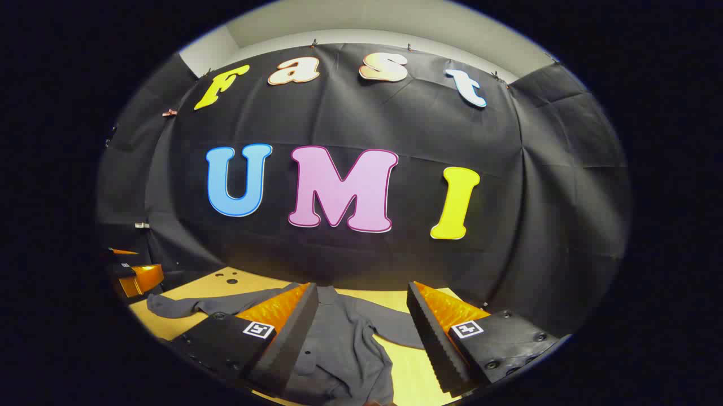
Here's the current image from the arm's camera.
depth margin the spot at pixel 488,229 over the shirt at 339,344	329mm
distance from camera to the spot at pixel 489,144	583mm
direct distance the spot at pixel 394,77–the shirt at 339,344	981mm
